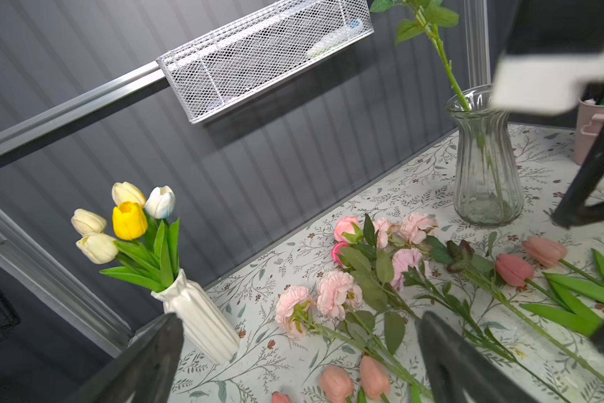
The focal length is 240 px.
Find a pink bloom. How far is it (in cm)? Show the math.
Location: (337, 289)
Edge pixels: (319, 310), (354, 281)
Apparent size = sqrt((354 - 319)^2 + (310 - 281)^2) = 45 px
Actual size: about 7.4 cm
Distance = focal length * actual size / apparent size = 240 * 7.4 / 45 = 39.5 cm
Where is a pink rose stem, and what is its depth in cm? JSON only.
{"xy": [477, 278], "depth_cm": 35.3}
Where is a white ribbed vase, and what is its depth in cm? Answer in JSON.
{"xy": [210, 331], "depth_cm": 40.4}
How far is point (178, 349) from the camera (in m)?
0.094
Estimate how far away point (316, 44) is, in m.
0.474
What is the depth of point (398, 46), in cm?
63.2
